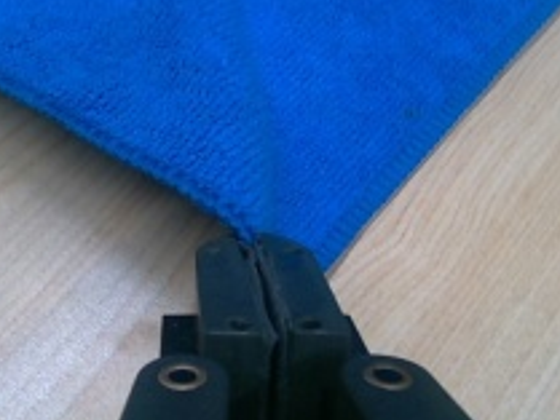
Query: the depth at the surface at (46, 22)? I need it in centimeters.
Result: 13.9 centimeters.
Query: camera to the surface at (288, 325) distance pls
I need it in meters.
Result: 0.079 meters.
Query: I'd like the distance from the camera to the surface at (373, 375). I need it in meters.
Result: 0.074 meters.
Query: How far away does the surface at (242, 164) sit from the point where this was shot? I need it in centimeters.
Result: 12.0 centimeters.
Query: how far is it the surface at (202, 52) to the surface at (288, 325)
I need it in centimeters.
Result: 8.6 centimeters.
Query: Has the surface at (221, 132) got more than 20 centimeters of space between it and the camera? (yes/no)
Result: No.
